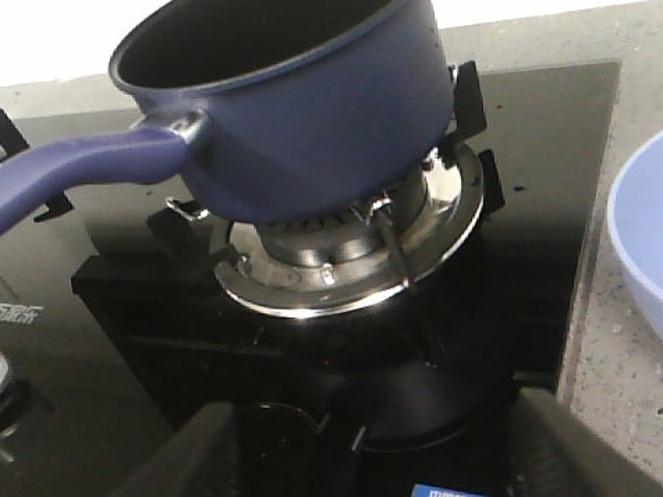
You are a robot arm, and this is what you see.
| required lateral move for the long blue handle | Left. |
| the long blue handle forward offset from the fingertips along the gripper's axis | 0.176 meters. |
